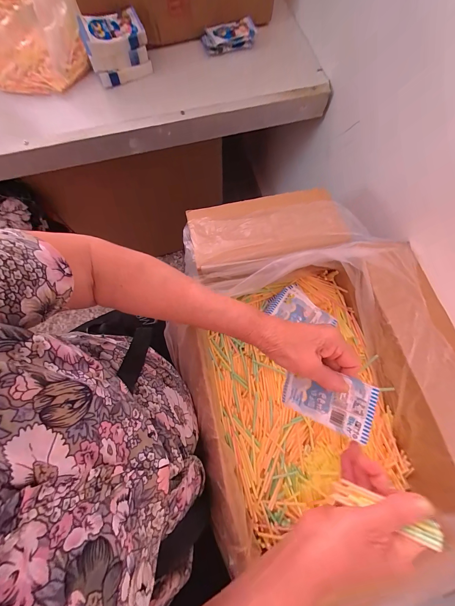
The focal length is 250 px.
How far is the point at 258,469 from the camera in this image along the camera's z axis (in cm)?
37.4

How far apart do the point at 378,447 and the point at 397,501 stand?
20.4 centimetres

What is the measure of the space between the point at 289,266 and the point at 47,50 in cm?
55.9

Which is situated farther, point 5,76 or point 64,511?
point 5,76

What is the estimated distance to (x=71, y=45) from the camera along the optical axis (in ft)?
1.39

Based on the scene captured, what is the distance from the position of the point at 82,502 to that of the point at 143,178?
2.281 ft

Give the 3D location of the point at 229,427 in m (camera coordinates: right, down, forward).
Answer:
(0.003, 0.194, 0.395)

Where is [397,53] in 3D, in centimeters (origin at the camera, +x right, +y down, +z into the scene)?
(43.6, -64.1, 65.2)

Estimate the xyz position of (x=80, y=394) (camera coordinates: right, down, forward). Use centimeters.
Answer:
(-11.6, 7.2, 20.1)

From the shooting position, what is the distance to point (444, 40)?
65.0 centimetres

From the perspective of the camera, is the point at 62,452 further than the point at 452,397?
No

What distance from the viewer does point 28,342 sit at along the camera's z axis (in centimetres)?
18.8

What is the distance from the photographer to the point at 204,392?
329 mm

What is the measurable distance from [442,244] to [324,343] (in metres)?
0.44

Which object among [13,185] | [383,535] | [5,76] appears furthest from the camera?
[13,185]

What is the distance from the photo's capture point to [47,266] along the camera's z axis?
220 millimetres

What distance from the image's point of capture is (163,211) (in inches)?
32.78

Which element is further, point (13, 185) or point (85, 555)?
point (13, 185)

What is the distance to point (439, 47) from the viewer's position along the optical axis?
662 millimetres

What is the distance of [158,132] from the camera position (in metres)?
0.47

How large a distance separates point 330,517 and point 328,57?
33.55 inches

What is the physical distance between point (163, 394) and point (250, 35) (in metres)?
0.68

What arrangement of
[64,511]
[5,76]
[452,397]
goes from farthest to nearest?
[5,76] > [452,397] > [64,511]
